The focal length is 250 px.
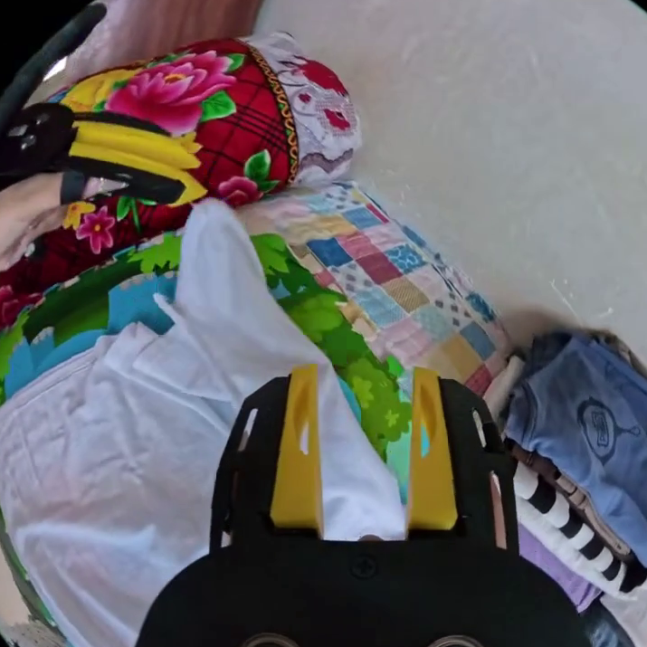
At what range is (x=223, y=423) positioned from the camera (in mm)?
220

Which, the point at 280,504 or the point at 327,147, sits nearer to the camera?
the point at 280,504

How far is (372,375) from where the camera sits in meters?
0.29

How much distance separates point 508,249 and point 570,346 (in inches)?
7.04

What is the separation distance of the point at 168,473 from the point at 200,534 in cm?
6.1

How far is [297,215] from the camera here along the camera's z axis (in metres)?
0.45

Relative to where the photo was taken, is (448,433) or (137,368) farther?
(137,368)

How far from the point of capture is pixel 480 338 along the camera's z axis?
365 mm

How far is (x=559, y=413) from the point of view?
0.16m

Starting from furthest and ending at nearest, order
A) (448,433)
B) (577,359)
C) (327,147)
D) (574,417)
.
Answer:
1. (327,147)
2. (577,359)
3. (574,417)
4. (448,433)

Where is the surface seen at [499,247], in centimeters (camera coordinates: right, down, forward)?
(27.5, -13.6, 34.2)

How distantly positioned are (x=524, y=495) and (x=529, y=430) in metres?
0.07

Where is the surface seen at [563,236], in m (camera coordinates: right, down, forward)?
(0.325, -0.144, 0.248)

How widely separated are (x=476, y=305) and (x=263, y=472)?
455 mm

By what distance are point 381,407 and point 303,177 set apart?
42.8cm

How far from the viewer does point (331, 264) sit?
395 millimetres

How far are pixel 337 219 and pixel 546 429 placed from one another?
0.46 meters

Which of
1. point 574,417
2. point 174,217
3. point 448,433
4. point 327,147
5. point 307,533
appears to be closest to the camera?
point 307,533

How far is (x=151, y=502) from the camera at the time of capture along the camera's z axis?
16.5 centimetres

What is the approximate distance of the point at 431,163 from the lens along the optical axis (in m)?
0.38

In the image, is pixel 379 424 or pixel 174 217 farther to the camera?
pixel 174 217

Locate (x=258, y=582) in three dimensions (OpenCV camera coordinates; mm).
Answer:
(-16, 51, 34)

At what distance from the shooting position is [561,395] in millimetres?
184
